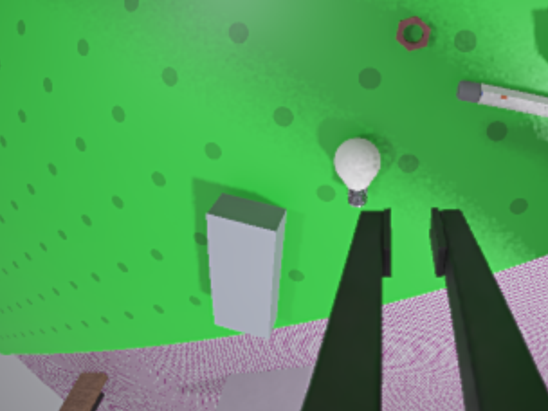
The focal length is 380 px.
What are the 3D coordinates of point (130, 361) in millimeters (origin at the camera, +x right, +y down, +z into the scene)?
(-955, 977, 2220)

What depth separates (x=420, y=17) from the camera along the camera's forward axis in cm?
16.6

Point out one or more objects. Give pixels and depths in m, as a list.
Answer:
- nut [413,44]: 0.168 m
- bulb [357,168]: 0.196 m
- pencil [538,105]: 0.160 m
- block [246,264]: 0.258 m

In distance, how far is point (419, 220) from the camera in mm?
231

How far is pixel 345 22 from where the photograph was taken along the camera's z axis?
0.18m

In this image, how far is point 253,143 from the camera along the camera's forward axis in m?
0.24

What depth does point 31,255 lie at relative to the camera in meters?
0.41

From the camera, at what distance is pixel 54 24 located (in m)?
0.23

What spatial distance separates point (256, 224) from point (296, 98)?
0.08 meters

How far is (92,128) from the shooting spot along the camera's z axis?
27.1 cm

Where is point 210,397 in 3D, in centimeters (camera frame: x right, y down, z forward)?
(-45.0, 117.3, 217.1)

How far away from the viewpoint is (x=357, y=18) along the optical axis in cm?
17.7
